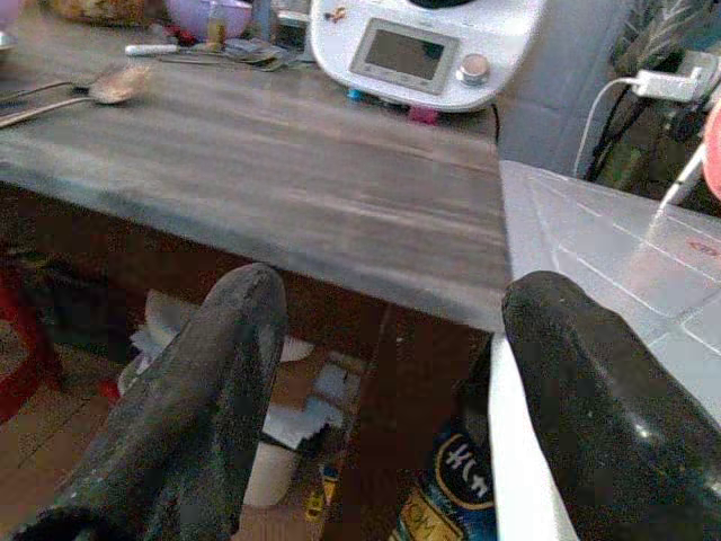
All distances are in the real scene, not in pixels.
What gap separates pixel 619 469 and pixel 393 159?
39.5 cm

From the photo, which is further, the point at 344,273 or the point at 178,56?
the point at 178,56

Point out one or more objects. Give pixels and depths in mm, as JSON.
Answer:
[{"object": "white kitchen machine", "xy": [424, 52], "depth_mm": 588}]

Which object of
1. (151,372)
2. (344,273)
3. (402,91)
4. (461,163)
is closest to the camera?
(151,372)

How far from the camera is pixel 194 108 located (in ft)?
1.41

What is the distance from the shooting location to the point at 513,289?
10.2cm

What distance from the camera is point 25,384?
0.84m

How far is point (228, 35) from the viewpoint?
730mm

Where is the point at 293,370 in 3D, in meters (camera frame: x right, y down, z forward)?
(-0.120, 0.187, 0.790)

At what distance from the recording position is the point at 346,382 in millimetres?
797

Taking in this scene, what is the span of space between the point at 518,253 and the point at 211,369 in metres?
0.29

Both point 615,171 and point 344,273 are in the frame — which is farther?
point 615,171

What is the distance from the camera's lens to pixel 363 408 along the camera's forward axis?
0.33 meters

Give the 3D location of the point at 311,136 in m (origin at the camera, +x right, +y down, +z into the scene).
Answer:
(-0.049, -0.121, 0.437)

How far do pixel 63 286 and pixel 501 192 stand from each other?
2.968 ft

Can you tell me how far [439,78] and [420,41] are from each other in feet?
0.20

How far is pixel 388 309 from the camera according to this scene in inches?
10.74

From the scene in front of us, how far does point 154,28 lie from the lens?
708mm
